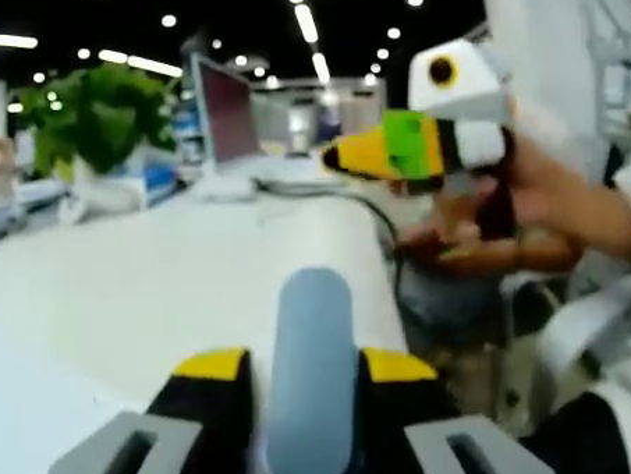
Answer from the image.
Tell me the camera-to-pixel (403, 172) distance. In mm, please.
About 105mm.
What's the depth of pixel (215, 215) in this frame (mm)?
About 371mm.
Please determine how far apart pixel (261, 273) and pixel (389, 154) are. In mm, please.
About 147mm.
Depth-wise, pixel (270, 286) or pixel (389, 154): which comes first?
Pixel (389, 154).
